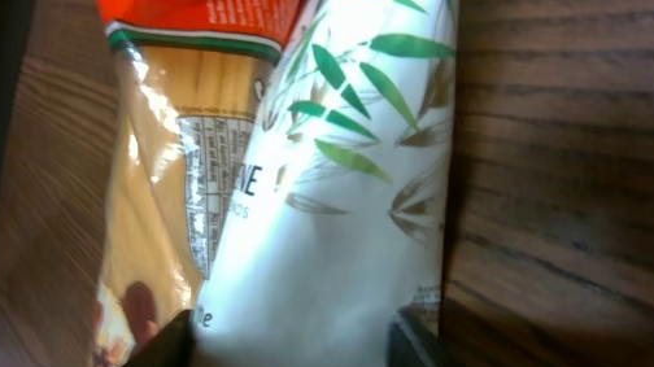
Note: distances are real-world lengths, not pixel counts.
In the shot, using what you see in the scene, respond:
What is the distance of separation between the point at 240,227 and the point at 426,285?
45mm

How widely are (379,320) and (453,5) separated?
0.072 meters

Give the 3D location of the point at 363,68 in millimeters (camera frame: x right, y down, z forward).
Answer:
(8, -25, 90)

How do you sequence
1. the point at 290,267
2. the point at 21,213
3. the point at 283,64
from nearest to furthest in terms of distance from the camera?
the point at 290,267 < the point at 283,64 < the point at 21,213

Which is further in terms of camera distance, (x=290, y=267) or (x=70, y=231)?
(x=70, y=231)

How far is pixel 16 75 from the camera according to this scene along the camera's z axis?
0.299 meters

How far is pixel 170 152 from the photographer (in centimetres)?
10.8

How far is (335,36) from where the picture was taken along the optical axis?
9.2cm

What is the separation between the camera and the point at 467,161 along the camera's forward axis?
0.349 feet

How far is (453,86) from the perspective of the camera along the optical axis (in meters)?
0.099

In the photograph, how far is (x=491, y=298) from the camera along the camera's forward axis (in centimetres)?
10.1

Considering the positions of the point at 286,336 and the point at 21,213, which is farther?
the point at 21,213

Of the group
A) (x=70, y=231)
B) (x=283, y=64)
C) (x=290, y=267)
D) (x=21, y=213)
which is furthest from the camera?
(x=21, y=213)

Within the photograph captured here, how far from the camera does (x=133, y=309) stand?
4.40 inches

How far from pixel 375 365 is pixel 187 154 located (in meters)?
0.068

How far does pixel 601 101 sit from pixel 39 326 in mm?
297

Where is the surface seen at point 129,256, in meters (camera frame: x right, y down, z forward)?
(-0.056, 0.021, 0.115)

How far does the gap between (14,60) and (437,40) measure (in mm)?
333

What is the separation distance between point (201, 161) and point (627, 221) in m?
0.095

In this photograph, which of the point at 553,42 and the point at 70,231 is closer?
the point at 553,42

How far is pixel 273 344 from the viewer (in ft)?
0.279

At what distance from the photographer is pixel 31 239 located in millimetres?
261

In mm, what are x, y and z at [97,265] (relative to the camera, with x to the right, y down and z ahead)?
(-118, 42, 208)
